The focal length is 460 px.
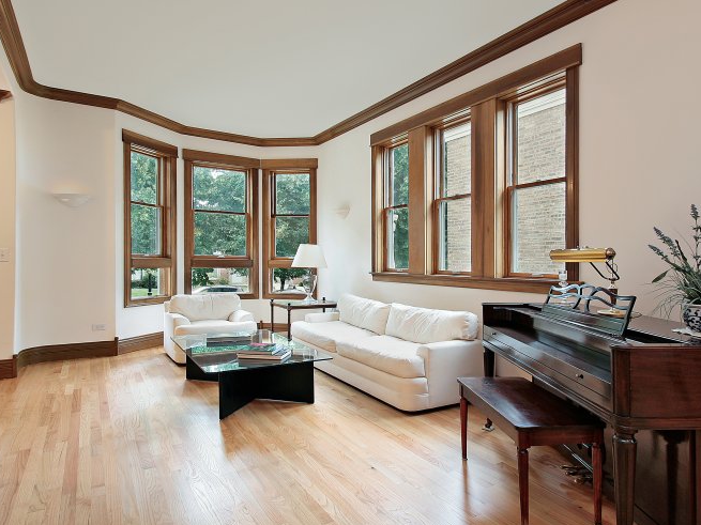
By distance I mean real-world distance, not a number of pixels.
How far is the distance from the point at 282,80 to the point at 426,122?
154 cm

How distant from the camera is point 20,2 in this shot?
11.3 feet

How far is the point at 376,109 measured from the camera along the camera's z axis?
18.0 ft

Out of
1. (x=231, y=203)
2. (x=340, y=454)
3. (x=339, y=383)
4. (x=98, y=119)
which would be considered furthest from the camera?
(x=231, y=203)

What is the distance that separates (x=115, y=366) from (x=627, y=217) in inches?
198

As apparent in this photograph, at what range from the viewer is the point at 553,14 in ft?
10.9

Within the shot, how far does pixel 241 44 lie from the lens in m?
3.99

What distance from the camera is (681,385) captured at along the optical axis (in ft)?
5.54

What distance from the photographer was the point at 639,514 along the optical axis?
2.08 meters

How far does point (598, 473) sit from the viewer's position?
2.02 m

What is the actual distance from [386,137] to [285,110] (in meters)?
1.35

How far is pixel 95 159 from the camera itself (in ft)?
17.8

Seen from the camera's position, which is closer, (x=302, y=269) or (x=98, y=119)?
(x=98, y=119)

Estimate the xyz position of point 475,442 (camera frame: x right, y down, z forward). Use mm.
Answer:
(822, 1178, 3005)

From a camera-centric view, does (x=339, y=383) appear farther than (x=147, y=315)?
No

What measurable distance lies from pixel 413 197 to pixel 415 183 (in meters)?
0.15

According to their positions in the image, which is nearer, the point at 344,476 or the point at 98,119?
the point at 344,476

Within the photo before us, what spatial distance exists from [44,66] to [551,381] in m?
5.17

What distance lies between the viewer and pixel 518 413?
2181mm

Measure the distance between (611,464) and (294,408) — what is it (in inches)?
88.4

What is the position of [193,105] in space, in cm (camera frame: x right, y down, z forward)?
(-186, -186, 555)

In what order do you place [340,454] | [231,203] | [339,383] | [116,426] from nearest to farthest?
[340,454], [116,426], [339,383], [231,203]

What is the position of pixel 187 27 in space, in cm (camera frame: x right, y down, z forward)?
(-128, -186, 371)
